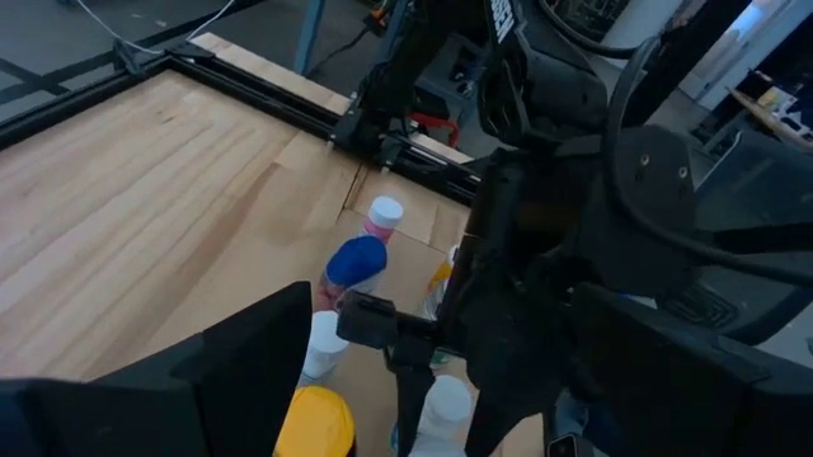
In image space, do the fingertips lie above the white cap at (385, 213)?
no

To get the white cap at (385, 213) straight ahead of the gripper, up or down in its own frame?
down

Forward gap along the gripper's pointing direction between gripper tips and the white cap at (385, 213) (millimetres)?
roughly 361 millimetres

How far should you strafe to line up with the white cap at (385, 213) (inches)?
1.5 inches to the left

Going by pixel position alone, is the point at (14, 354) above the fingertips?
no

